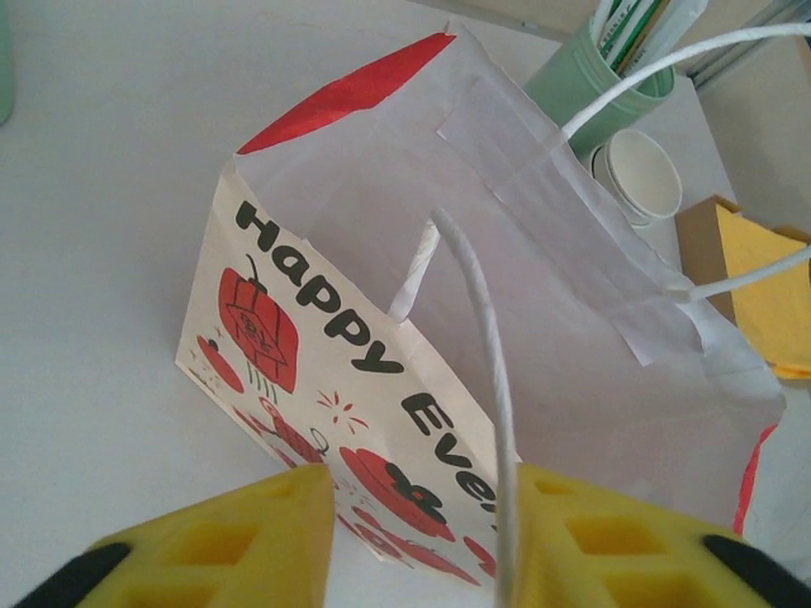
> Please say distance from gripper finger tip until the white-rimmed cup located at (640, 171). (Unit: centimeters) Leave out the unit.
42.5
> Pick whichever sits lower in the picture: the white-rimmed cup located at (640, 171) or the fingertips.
the fingertips
